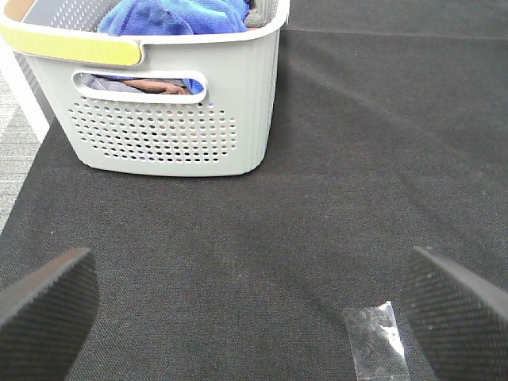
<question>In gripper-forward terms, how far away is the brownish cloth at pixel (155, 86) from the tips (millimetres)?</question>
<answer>About 392 millimeters.</answer>
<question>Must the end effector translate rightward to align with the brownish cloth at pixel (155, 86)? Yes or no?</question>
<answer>No.</answer>
